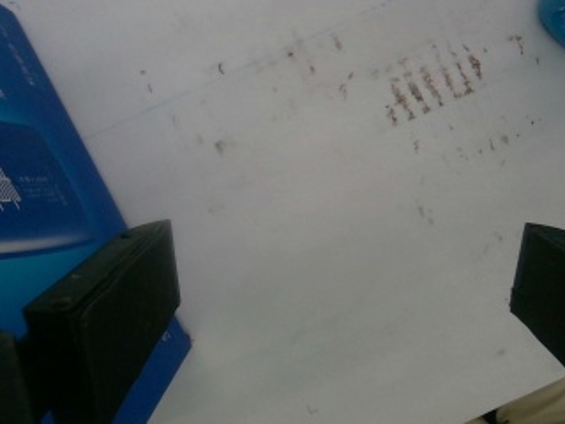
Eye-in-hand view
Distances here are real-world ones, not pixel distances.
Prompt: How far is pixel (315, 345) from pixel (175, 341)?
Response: 9.5 cm.

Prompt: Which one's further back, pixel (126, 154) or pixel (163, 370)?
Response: Pixel (126, 154).

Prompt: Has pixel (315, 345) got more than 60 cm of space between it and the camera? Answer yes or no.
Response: No.

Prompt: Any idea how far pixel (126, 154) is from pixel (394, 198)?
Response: 18.3 cm.

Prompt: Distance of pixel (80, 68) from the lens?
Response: 25.4 cm.

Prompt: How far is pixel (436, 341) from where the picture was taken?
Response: 27.2 cm.

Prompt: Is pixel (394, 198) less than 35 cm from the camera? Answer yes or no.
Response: Yes.

